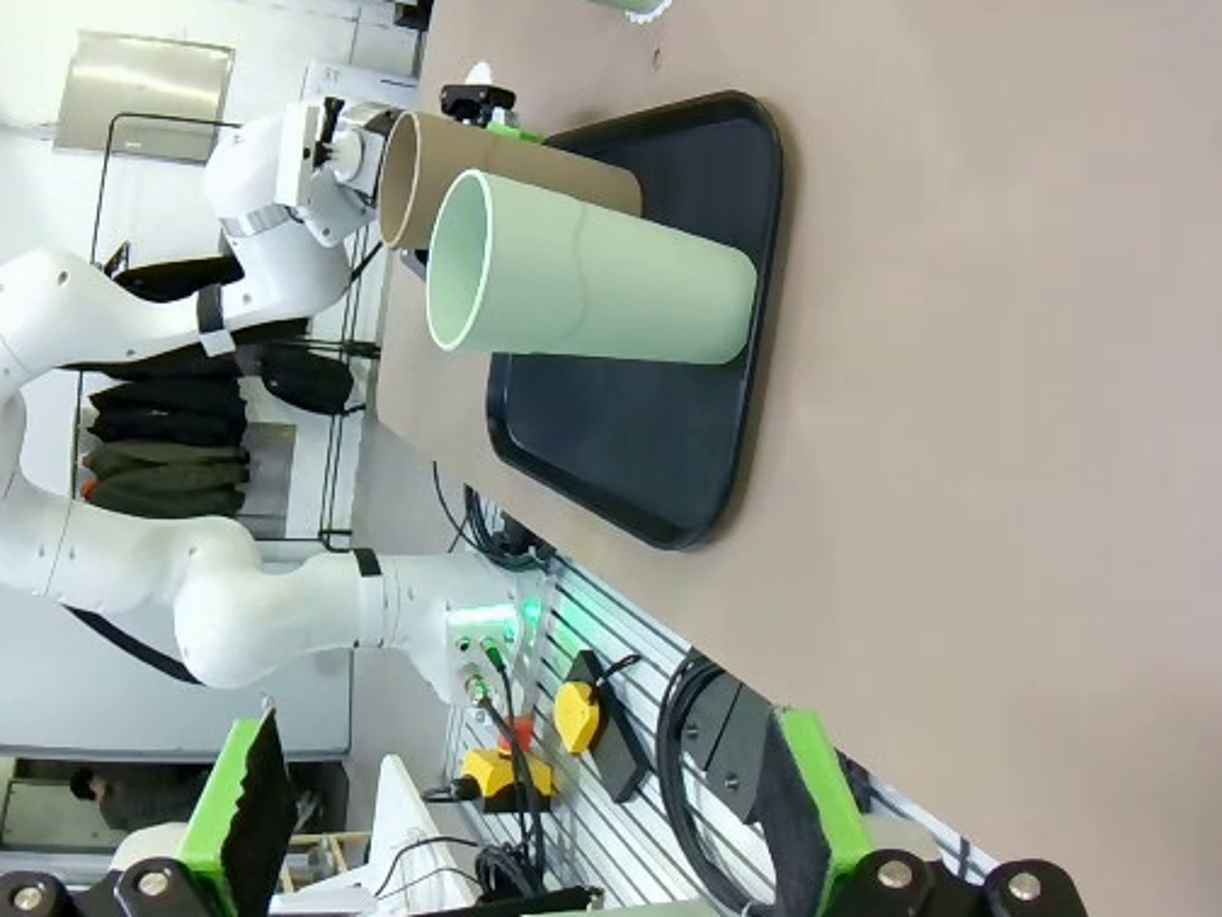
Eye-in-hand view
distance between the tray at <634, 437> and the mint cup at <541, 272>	19.5 centimetres
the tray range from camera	55.7 centimetres
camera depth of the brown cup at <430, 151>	48.8 centimetres
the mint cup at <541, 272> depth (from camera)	38.5 centimetres
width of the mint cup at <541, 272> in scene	7.3 centimetres
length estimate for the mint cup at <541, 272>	17.3 centimetres
